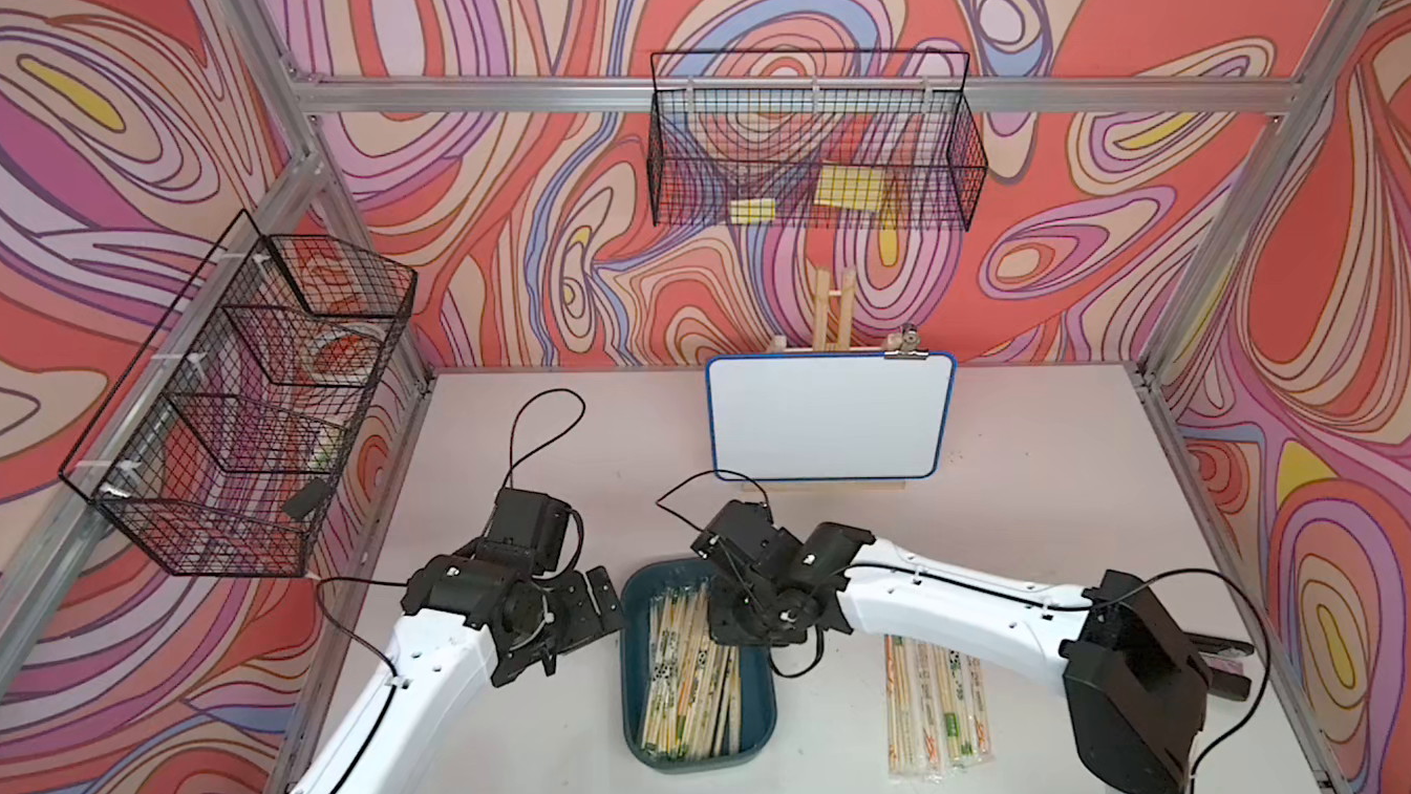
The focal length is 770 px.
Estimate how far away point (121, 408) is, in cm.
67.8
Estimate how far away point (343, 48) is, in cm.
88.2
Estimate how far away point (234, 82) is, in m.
0.836
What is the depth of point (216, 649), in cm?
81.1
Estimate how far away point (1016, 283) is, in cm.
115.5
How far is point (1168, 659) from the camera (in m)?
0.501
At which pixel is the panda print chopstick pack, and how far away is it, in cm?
(964, 695), 89.3 cm
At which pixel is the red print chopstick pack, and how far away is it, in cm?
(983, 737), 86.1 cm
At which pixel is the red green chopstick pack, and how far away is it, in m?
(901, 662), 0.916 m
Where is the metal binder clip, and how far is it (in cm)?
(905, 344), 88.6 cm
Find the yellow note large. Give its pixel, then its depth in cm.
(838, 186), 91.1 cm
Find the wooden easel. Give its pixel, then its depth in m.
(836, 340), 0.915 m
